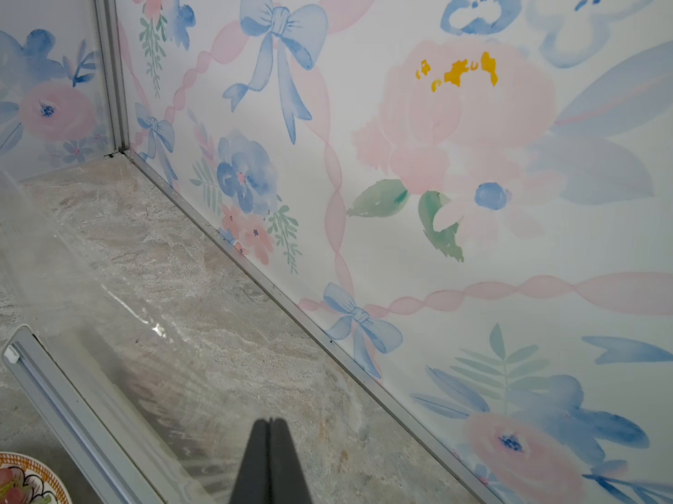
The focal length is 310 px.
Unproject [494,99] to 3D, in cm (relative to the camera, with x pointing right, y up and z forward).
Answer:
(14.7, 13.6, 33.4)

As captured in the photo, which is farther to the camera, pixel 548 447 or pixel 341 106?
pixel 548 447

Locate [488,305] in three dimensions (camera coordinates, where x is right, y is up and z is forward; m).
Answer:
(0.179, -0.062, 0.418)

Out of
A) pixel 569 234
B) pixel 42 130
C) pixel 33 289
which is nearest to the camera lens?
pixel 569 234

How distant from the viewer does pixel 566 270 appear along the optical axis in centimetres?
36.5

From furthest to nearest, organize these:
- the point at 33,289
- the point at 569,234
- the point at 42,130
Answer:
the point at 42,130
the point at 33,289
the point at 569,234

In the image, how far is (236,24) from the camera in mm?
433

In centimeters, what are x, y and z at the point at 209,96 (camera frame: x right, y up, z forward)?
(-22.1, 25.0, 50.5)

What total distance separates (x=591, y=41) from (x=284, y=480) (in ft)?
1.208

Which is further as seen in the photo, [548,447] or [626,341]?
[548,447]

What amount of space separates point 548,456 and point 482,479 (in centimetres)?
12.1

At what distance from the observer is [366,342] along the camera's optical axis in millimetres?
546

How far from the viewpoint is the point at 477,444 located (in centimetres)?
50.6

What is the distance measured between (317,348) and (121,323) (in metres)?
0.322

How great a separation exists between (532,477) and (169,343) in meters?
0.548

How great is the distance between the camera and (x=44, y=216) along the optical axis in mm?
474

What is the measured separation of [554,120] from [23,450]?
2.099 feet

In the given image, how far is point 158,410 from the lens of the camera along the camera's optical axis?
37.5 cm

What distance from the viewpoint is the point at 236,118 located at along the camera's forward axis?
49.6 cm

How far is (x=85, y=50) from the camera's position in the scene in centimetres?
54.8

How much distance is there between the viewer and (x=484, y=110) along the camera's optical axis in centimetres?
34.2

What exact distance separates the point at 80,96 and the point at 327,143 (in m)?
0.579

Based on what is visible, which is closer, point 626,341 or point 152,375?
point 626,341
